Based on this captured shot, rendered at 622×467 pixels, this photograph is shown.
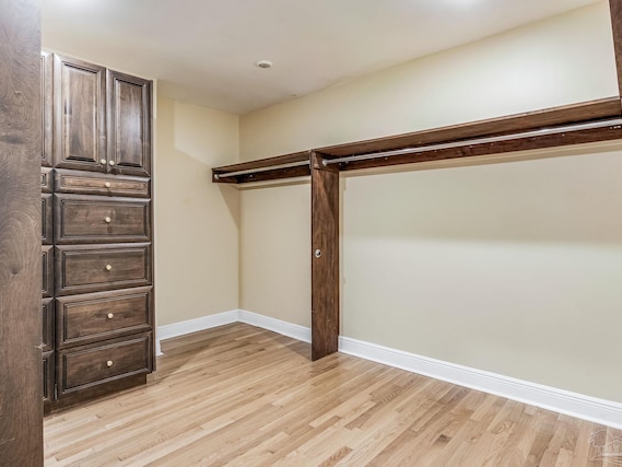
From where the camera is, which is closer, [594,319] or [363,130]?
[594,319]

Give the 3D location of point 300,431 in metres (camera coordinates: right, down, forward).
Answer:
(-0.06, 1.14, 2.20)

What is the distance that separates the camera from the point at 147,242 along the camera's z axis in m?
2.76

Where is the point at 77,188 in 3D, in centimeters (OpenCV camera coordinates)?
(-151, -29, 242)

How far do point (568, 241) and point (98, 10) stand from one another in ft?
10.4

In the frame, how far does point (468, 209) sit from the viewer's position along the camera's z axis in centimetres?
280

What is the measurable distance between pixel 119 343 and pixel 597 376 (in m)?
3.07

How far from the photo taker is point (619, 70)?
147cm

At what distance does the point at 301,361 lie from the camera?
128 inches

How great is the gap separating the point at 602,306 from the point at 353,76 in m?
2.48

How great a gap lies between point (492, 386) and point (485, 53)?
232 cm

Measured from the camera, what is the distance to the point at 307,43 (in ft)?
8.89

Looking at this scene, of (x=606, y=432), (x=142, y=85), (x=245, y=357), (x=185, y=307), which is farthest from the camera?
(x=185, y=307)

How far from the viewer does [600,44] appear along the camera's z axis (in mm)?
2276

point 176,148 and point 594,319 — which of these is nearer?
point 594,319

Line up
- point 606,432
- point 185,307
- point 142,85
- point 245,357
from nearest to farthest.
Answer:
point 606,432 → point 142,85 → point 245,357 → point 185,307

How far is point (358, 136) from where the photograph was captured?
3413 mm

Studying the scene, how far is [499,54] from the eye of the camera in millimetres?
2642

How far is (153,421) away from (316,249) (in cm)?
170

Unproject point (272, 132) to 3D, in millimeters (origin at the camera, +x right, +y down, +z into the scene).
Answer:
(-420, -1098, 4149)

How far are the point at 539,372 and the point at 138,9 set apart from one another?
133 inches

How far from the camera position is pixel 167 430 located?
7.18 feet

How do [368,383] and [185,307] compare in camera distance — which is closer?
[368,383]
